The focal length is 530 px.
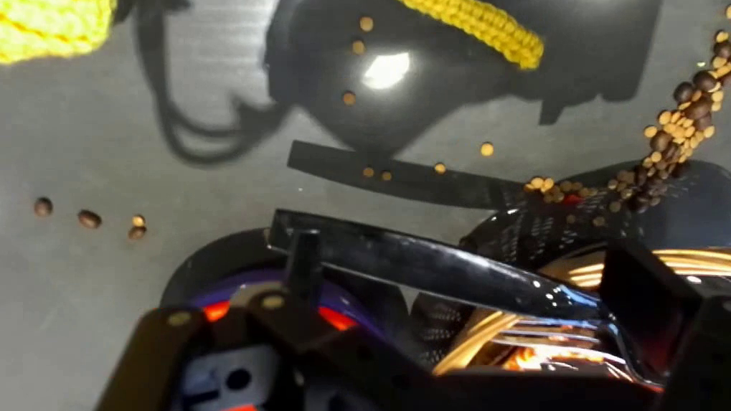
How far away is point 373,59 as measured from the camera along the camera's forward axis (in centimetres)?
23.2

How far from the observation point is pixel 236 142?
250 millimetres

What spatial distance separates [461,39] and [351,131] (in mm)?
64

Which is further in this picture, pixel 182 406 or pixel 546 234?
pixel 546 234

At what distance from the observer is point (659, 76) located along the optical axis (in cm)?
23.8

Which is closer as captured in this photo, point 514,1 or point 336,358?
point 336,358

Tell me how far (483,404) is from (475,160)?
18.5 centimetres

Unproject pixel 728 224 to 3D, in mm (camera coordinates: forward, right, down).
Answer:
(278, 192, 10)

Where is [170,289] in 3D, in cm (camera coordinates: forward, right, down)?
(29.1, -10.7, 4.6)

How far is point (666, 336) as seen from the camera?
130 mm

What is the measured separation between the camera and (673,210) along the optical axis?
0.27 meters

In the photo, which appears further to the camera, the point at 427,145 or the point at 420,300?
the point at 420,300

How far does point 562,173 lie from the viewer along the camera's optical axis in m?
0.26

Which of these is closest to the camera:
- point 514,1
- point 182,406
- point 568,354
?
point 182,406

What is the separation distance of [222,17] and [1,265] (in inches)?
7.21

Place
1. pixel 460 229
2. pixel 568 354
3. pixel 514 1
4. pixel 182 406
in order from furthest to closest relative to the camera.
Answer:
1. pixel 460 229
2. pixel 568 354
3. pixel 514 1
4. pixel 182 406

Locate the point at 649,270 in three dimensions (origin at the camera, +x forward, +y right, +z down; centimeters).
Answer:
(13.6, 7.3, 1.7)

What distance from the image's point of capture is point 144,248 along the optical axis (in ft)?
0.91

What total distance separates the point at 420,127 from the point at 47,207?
19.0cm

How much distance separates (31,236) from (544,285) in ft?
0.83

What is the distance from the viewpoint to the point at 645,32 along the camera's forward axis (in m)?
0.23

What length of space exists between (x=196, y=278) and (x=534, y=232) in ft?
0.60

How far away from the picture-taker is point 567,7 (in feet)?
0.73
